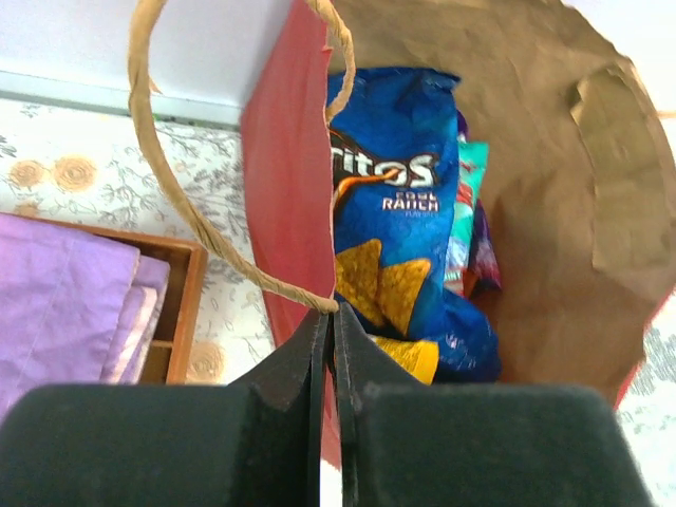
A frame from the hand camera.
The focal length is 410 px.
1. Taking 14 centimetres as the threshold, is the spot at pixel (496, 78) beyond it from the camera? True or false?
true
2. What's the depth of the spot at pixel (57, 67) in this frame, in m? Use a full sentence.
Along the camera's viewing axis, the spot at pixel (57, 67) is 0.397 metres out.
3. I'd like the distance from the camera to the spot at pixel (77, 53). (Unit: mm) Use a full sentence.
The spot at pixel (77, 53) lies at roughly 375 millimetres from the camera.
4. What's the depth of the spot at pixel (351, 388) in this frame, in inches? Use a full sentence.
The camera is separated from the spot at pixel (351, 388) by 2.9 inches.
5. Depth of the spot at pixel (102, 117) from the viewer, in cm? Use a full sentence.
The spot at pixel (102, 117) appears at a camera distance of 40.4 centimetres.
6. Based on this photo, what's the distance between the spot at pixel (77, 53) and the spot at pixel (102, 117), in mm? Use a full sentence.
The spot at pixel (77, 53) and the spot at pixel (102, 117) sit about 58 millimetres from each other.
